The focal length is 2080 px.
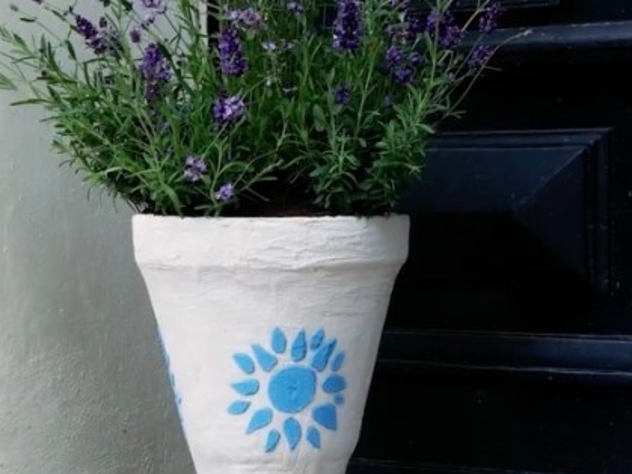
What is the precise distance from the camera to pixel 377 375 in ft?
9.08

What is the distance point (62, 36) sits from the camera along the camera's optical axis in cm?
277

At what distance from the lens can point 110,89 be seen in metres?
2.47

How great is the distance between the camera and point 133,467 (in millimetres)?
2827

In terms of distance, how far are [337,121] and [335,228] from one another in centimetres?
12

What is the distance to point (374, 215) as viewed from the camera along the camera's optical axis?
2.42 meters

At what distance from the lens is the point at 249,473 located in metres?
2.42

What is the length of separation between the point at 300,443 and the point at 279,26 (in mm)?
487

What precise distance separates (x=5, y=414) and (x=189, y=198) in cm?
46

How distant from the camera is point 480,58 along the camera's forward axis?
99.1 inches

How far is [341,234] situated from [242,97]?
19 centimetres

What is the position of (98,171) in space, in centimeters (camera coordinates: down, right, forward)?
(-8, -26, 249)

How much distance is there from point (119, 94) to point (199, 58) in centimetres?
11

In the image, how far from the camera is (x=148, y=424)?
2847 millimetres

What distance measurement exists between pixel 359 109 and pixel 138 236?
0.31m

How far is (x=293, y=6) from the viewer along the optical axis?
7.92 feet

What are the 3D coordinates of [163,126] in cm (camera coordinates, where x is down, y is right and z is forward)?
(-13, -18, 243)

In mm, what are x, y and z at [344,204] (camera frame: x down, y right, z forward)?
(-37, 33, 2410)
